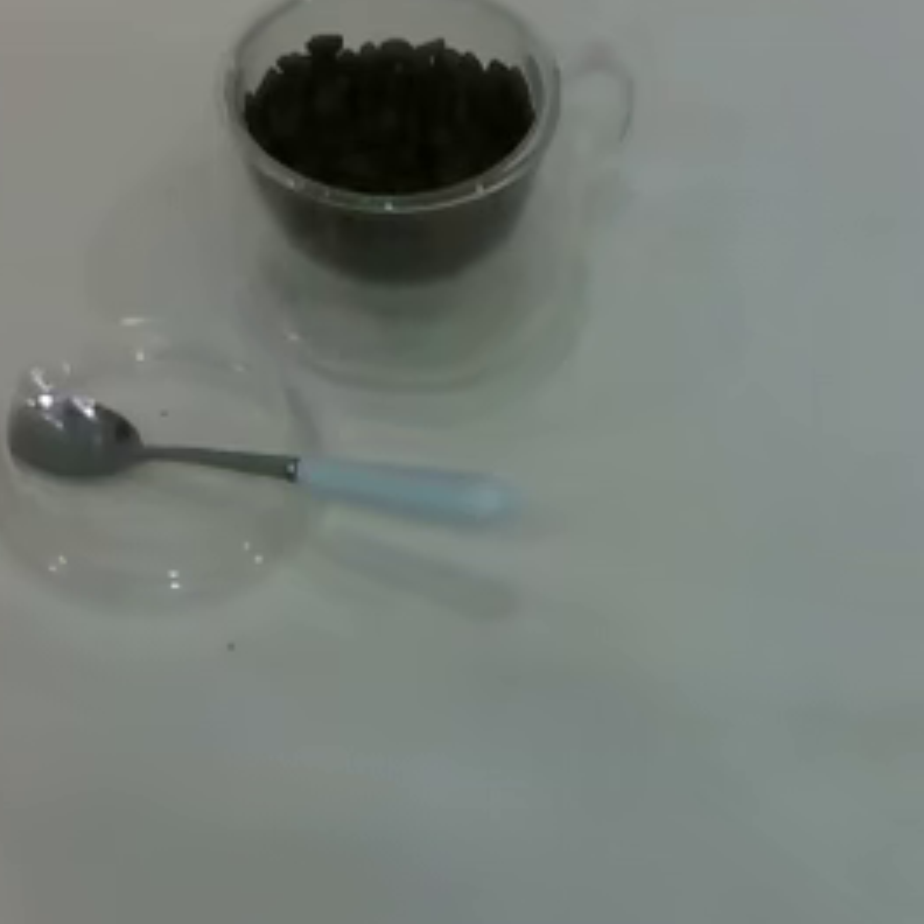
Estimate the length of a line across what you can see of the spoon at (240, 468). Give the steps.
Actual span ≈ 12.8 cm
Opposite edges: (7, 419), (483, 520)
Span in the image = √((483 - 7)² + (520 - 419)²) = 487 px
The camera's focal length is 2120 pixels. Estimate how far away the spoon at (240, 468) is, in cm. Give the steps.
Distance from the camera = focal length · actual span / span in the image = 2120 · 12.8 / 487 = 55.7 cm
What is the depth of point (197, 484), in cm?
56.9
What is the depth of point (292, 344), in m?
0.597
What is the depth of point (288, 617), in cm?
54.8
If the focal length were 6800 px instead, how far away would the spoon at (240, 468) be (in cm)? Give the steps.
Distance from the camera = focal length · actual span / span in the image = 6800 · 12.8 / 487 = 178.7 cm
